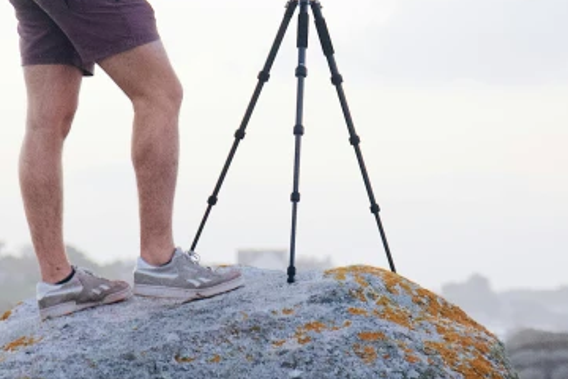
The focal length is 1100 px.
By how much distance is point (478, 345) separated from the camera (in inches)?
221

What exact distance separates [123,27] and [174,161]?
0.74 meters

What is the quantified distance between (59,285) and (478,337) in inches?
91.6

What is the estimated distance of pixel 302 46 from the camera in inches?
238

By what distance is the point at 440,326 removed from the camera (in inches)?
223

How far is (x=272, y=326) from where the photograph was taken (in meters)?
5.46

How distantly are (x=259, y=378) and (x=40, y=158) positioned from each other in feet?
6.05

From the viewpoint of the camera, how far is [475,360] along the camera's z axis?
17.6 feet

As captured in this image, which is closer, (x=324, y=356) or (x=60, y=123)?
(x=324, y=356)

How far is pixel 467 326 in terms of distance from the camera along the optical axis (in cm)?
591

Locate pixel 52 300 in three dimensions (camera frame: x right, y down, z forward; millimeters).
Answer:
(-1249, 602, 6243)

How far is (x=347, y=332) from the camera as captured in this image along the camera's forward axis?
5258 millimetres

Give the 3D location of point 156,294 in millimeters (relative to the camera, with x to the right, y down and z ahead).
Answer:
(-669, 557, 6038)

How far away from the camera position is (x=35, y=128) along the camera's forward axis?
6095 mm

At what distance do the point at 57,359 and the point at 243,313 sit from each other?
0.91 m

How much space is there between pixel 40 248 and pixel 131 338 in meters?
1.04

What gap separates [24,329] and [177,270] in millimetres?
911

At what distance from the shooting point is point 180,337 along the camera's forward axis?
552cm

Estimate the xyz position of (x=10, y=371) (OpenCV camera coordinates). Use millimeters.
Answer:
(-1293, 864, 5496)

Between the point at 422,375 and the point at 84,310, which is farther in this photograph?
the point at 84,310
